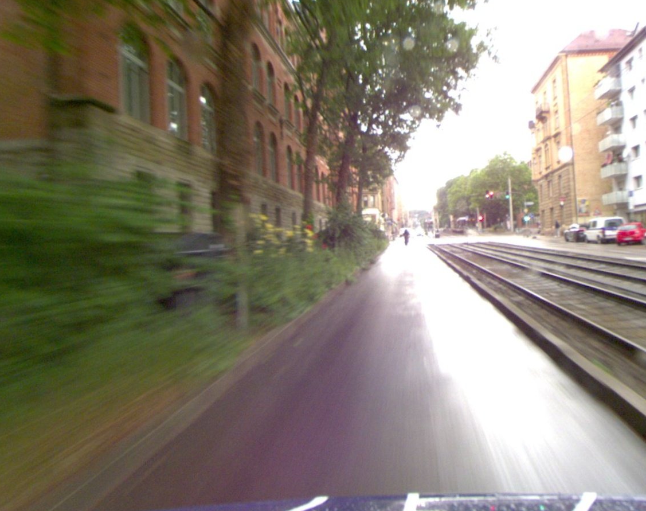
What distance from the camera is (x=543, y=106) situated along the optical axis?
188 feet

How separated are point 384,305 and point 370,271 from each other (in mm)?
9077

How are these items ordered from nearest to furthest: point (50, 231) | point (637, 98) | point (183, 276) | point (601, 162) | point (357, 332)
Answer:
point (50, 231) < point (183, 276) < point (357, 332) < point (637, 98) < point (601, 162)

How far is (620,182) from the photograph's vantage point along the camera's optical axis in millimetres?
46796

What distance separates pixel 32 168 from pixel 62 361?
10793 millimetres

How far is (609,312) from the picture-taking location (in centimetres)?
811

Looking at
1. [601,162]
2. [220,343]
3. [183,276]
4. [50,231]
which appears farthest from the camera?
[601,162]

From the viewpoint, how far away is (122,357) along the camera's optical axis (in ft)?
16.3

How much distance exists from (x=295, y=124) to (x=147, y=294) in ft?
102

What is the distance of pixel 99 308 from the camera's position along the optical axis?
540 cm

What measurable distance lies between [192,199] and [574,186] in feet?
147

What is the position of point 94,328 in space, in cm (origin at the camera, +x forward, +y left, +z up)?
(535, 204, -67)

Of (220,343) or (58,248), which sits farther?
(220,343)

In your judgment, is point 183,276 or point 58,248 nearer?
point 58,248

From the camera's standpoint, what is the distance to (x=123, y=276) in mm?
5591

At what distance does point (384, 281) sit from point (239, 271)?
23.5 ft

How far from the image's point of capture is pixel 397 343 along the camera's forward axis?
7690 millimetres

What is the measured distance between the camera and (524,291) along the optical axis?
1083cm

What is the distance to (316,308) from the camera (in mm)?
10516

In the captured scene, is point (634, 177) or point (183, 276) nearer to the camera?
point (183, 276)

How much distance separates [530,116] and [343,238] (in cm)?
5505

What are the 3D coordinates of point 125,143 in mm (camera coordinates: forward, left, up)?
(15379, 5169, 3079)

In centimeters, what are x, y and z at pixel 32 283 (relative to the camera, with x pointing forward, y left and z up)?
(451, 216, -21)
